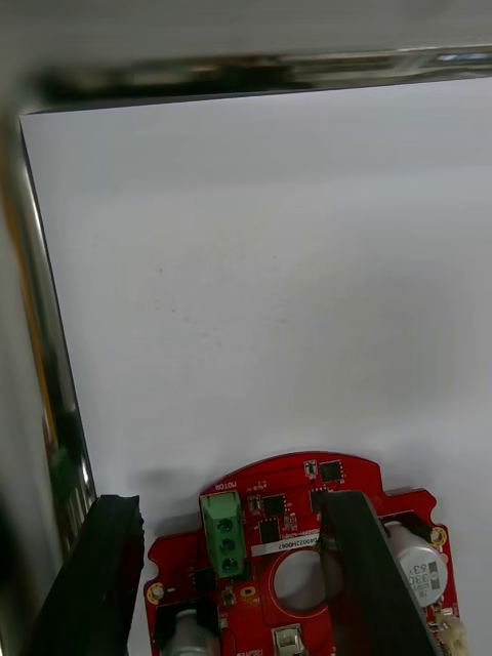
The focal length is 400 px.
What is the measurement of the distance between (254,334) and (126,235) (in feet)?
0.141

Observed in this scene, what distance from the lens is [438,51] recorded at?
0.337 ft

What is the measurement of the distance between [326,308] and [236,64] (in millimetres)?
66

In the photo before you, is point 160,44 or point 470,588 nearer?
point 160,44

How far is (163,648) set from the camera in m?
0.102

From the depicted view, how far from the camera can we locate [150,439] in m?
0.112

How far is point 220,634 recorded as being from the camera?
4.37 inches

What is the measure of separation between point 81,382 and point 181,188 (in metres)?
0.058

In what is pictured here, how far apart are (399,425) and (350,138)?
0.274 ft

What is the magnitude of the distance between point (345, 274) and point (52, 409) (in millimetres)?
87

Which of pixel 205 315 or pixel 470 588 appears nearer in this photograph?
pixel 205 315

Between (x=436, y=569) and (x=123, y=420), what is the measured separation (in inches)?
3.56

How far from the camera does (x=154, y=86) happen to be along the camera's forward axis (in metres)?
0.098

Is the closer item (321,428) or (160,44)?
(160,44)

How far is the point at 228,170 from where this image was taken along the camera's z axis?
0.343 feet

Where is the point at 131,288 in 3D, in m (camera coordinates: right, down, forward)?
(-0.027, -0.008, 0.106)

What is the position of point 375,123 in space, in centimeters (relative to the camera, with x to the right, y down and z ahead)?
(3.8, -5.2, 10.7)

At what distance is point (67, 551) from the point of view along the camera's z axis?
10.9cm

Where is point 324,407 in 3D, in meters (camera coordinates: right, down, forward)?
(0.026, 0.026, 0.117)

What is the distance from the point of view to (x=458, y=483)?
12.6 centimetres

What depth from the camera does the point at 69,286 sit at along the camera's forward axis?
0.340 ft
